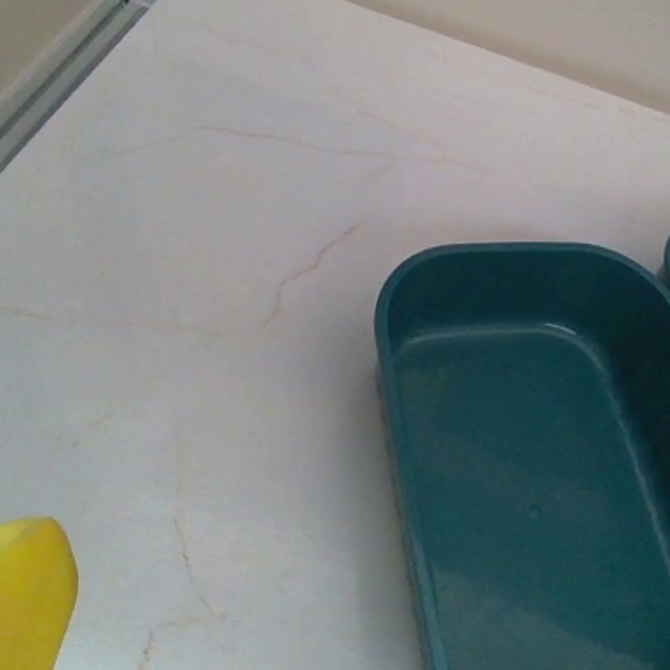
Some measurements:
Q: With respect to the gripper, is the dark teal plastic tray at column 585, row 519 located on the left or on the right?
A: The answer is right.
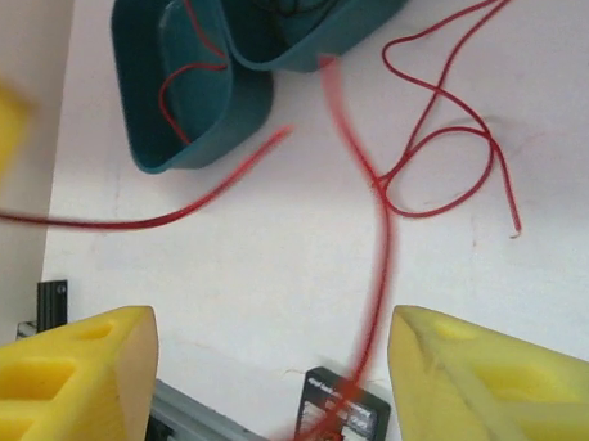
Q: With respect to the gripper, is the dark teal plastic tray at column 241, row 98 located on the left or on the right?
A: The answer is left.
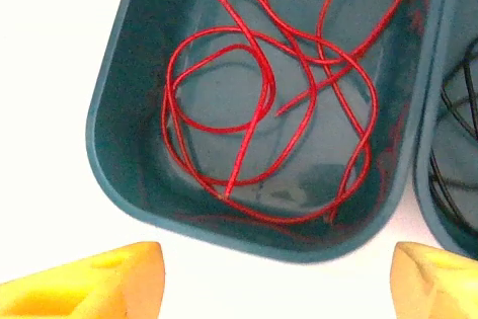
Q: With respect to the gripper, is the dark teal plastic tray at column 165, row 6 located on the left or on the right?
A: The answer is left.
